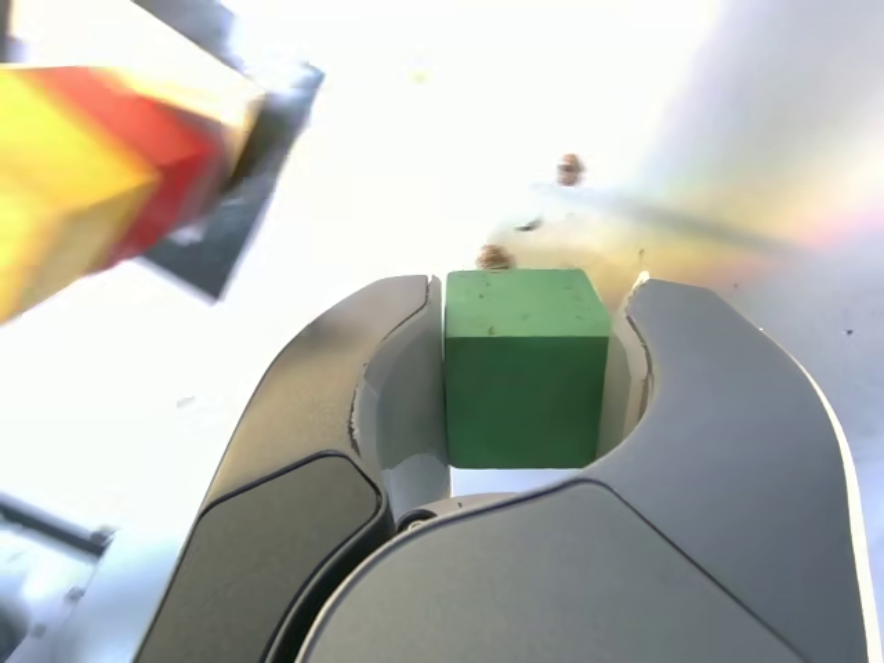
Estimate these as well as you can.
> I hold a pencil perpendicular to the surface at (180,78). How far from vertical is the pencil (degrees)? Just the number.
1
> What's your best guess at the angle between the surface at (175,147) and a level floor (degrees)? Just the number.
89
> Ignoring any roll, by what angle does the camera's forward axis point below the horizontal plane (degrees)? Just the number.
61
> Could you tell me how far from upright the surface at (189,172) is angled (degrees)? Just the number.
0
